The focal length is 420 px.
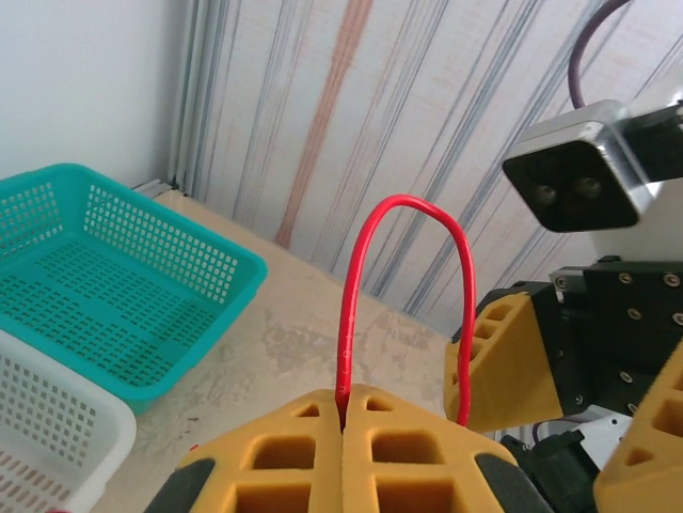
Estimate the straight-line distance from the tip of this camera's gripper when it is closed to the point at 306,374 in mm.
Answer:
518

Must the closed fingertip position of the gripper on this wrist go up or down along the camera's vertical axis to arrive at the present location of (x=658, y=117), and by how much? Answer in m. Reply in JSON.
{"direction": "up", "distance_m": 0.078}

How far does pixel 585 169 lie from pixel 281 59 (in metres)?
0.65

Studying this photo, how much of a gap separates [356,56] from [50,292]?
0.56 m

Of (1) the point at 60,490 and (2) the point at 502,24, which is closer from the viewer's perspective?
(1) the point at 60,490

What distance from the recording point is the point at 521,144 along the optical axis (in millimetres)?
164

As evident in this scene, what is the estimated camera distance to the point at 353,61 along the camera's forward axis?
0.66 meters

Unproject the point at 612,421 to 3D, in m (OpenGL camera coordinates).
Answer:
(0.295, -0.180, -0.441)

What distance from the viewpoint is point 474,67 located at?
0.60 metres

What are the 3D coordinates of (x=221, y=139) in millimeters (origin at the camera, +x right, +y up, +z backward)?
(-226, 222, -809)

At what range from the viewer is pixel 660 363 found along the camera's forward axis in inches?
6.23

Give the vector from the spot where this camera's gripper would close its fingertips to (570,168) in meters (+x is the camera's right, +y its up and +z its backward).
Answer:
(0.083, 0.065, -0.054)

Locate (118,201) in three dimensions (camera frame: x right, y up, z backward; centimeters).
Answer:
(-32.1, 7.7, -60.8)

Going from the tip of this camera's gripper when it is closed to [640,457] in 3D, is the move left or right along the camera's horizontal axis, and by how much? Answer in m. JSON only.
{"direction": "right", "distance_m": 0.075}

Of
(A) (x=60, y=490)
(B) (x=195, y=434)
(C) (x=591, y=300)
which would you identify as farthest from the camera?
(B) (x=195, y=434)

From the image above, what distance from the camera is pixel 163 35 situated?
73.2 centimetres

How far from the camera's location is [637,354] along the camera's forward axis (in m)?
0.17

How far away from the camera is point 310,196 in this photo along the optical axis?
79.8cm

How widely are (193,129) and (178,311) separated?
1.298ft

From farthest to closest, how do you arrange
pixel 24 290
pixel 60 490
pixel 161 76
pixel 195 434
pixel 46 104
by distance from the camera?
1. pixel 161 76
2. pixel 46 104
3. pixel 24 290
4. pixel 195 434
5. pixel 60 490

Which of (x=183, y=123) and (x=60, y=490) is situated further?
(x=183, y=123)

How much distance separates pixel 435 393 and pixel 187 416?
0.37 meters

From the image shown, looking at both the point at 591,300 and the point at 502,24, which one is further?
the point at 502,24

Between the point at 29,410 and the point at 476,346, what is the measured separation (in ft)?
1.40

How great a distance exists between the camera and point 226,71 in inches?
29.07

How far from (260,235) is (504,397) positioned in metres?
0.76

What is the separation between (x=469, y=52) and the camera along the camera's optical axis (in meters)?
0.60
